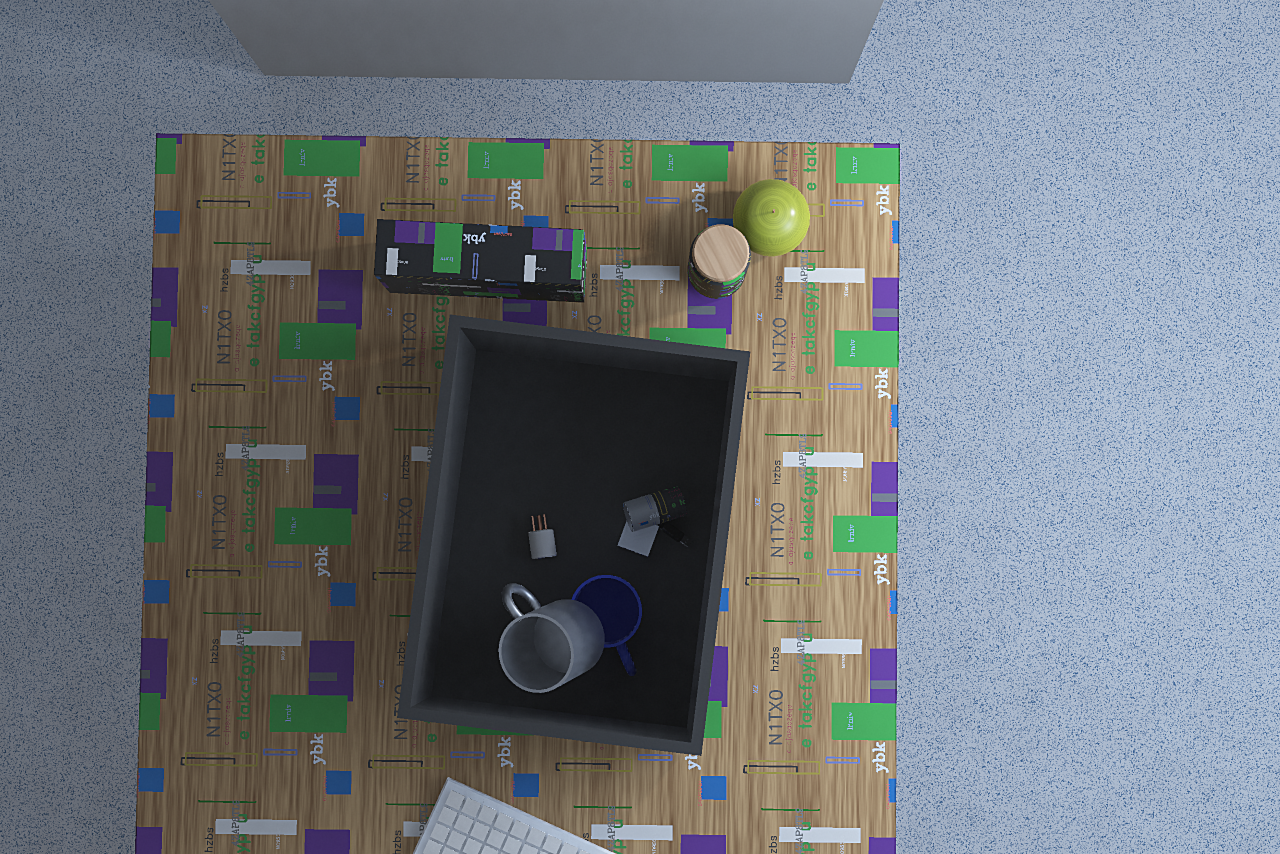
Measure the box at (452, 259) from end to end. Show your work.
Physical span ≈ 21.6 cm
Edge pixels: (375, 255), (585, 266)
Span in pixels = √((585 − 375)² + (266 − 255)²) = 210 px
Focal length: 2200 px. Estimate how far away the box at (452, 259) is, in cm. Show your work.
Depth = focal length × physical span / span in pixels = 2200 × 21.6 / 210 = 226.3 cm
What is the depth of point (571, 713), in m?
2.366
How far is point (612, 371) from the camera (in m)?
2.393
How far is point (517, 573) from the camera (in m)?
2.378
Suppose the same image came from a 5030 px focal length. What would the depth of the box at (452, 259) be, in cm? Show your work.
Depth = focal length × physical span / span in pixels = 5030 × 21.6 / 210 = 517.4 cm
